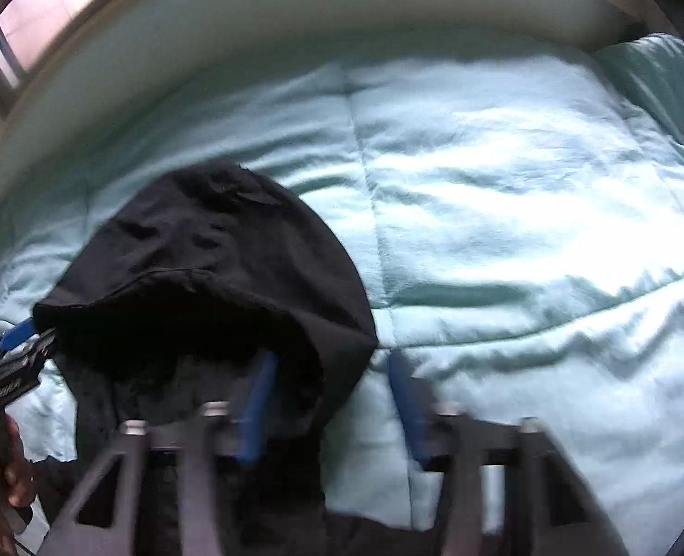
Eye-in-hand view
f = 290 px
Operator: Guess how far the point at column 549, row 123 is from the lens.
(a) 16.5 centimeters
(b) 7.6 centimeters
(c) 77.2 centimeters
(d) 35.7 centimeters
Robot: a
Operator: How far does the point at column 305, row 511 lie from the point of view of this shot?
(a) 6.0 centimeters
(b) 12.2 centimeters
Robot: b
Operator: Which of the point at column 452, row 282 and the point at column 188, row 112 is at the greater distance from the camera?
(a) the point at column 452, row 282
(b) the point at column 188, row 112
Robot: b
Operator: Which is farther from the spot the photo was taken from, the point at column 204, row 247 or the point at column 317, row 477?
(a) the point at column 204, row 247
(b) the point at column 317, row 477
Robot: a
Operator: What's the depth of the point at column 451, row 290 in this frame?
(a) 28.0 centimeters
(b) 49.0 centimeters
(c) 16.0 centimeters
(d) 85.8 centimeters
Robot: c
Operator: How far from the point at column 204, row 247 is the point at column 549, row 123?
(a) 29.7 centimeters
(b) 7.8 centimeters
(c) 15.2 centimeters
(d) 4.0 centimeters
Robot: a
